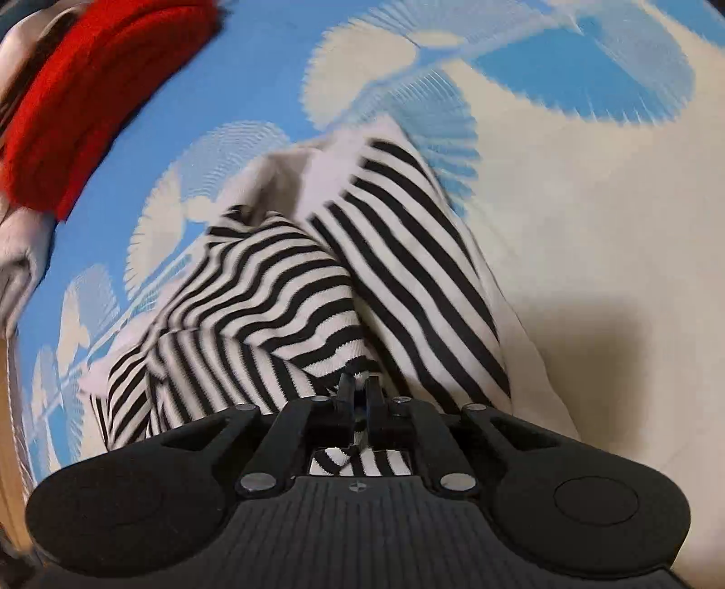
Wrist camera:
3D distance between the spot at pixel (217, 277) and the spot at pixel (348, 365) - 11.1 centimetres
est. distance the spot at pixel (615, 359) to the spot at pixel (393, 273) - 14.5 centimetres
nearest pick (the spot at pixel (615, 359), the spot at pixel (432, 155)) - The spot at pixel (615, 359)
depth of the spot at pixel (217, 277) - 20.7 centimetres
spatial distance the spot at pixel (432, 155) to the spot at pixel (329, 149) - 8.3 centimetres
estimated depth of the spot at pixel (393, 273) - 20.3 centimetres
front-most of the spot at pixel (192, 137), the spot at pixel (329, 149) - The spot at pixel (329, 149)
